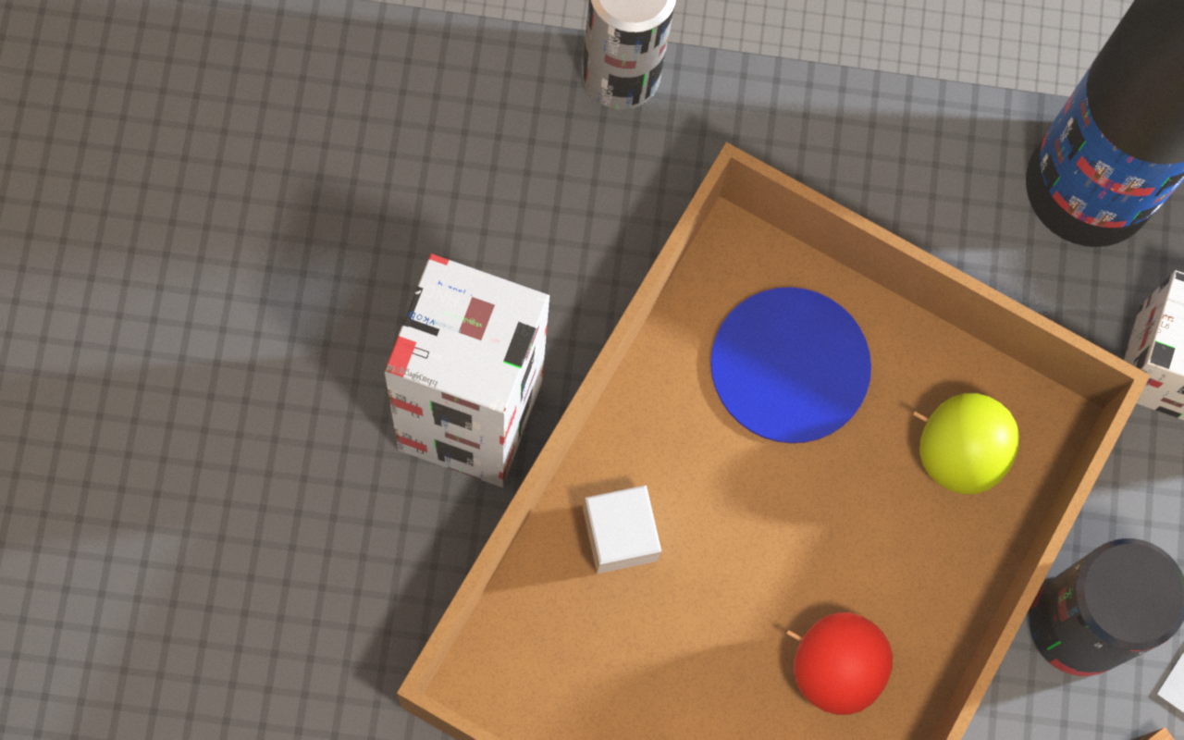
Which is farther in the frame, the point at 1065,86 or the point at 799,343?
the point at 1065,86

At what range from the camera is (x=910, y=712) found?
4.476 feet

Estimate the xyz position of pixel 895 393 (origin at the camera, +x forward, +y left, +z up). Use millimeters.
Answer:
(1418, -196, -15)

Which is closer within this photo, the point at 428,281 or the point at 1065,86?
the point at 428,281

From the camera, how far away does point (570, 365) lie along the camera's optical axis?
1.417 m

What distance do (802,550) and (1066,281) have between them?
256mm

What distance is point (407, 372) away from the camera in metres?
1.211

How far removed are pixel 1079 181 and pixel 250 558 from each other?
22.45 inches

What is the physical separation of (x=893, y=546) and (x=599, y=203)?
11.60 inches

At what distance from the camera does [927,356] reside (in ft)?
4.679

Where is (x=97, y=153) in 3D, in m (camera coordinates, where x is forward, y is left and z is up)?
(1.441, 0.325, 0.142)

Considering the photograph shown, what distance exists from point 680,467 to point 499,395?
223mm

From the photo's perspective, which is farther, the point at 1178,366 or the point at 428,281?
the point at 1178,366

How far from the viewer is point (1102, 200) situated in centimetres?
137.6

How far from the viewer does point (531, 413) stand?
55.40 inches

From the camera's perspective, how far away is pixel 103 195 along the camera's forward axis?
4.701ft

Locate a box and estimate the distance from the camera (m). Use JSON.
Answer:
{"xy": [467, 369], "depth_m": 1.213}

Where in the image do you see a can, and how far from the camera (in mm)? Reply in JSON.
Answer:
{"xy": [1108, 608], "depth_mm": 1266}

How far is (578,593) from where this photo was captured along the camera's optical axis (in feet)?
4.510
